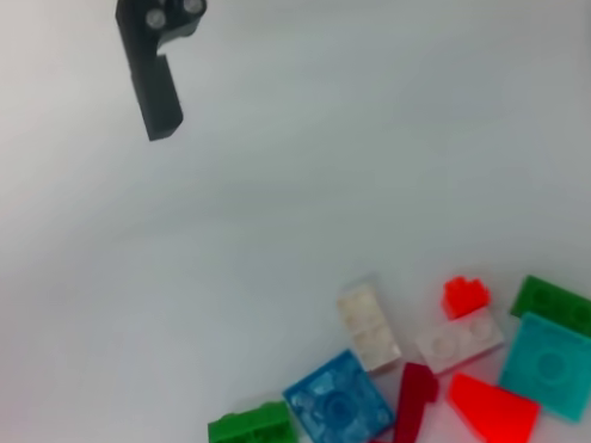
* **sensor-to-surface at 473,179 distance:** 31.6 cm
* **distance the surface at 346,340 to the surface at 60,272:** 12.9 cm
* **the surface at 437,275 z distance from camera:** 30.2 cm
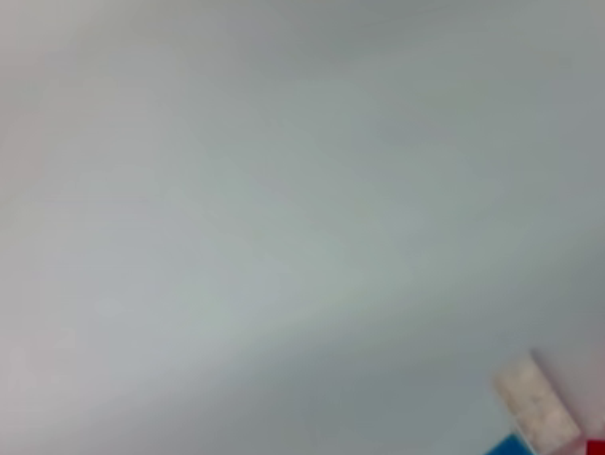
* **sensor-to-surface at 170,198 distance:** 42.3 cm
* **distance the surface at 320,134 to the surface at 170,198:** 7.1 cm
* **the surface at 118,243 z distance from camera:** 41.8 cm
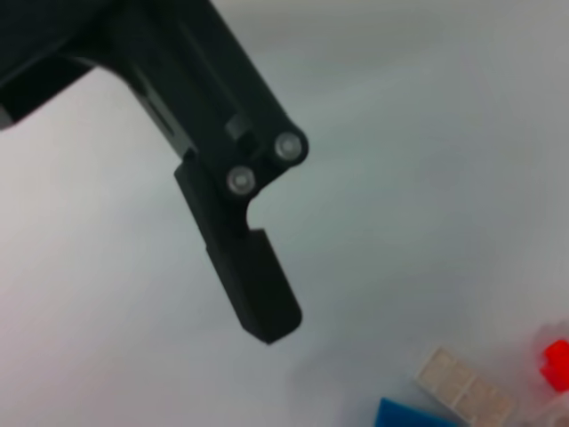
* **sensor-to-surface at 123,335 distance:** 22.2 cm
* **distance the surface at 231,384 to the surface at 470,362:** 9.1 cm
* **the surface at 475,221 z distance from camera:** 22.0 cm
